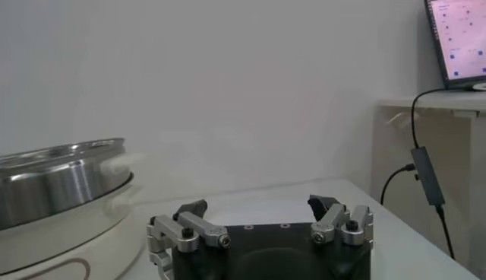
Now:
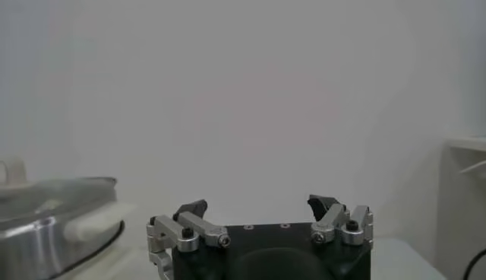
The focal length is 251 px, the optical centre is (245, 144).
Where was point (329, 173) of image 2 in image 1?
[288, 130]
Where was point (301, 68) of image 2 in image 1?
[262, 43]
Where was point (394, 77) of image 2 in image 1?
[336, 50]
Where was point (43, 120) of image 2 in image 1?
[29, 95]
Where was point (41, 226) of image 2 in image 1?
[75, 165]
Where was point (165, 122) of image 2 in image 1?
[147, 93]
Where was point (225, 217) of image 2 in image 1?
[205, 172]
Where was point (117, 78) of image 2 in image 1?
[99, 54]
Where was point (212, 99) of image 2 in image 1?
[187, 71]
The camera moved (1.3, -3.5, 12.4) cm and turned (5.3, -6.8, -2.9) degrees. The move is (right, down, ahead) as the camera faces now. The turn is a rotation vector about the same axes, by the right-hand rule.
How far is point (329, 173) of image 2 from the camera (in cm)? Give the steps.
In image 1: (288, 130)
Lens distortion: small
With the camera's turn undone = (288, 130) rotated by (-5.3, 6.8, 2.9) degrees = (320, 156)
Disparity in y = 156 - 173 = -17 px
Pixels from centre = 156 - 144 = 12 px
Depth = (focal length · move down - pixels from centre · move ahead) / disparity = (251 · (-3.5) - 12 · 12.4) / (-17) = (-878.5 - 148.8) / (-17) = -1027.3 / (-17) = 60.4 cm
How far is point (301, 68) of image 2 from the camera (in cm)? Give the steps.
In image 1: (262, 43)
Lens distortion: small
With the camera's turn undone = (262, 43) rotated by (-5.3, 6.8, 2.9) degrees = (296, 69)
Disparity in x = 296 - 301 = -5 px, too small to triangulate
Estimated depth ≈ 58.6 cm
